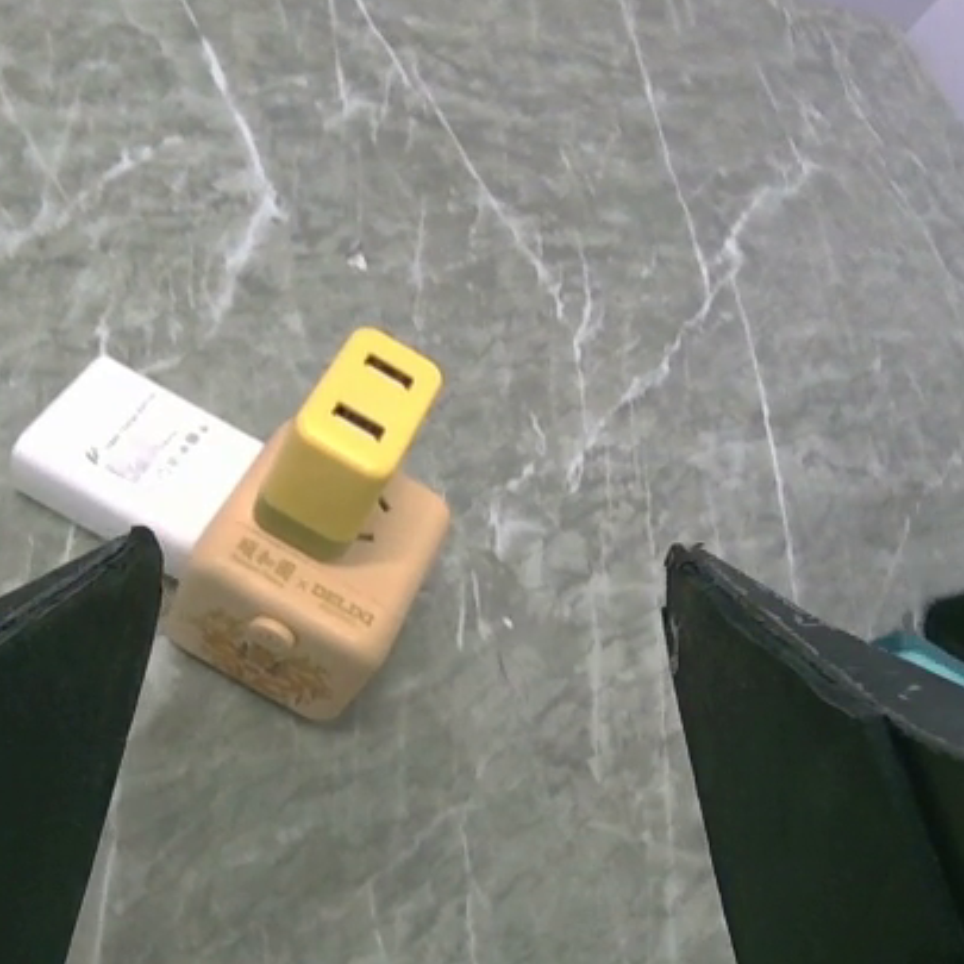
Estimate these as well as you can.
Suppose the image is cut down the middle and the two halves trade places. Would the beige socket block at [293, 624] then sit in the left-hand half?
no

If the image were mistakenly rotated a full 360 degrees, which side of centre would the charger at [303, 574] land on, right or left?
left

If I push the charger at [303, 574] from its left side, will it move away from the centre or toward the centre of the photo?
toward the centre

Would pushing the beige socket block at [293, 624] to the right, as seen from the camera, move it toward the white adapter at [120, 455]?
no

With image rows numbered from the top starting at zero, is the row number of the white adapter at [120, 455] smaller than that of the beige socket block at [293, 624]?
yes

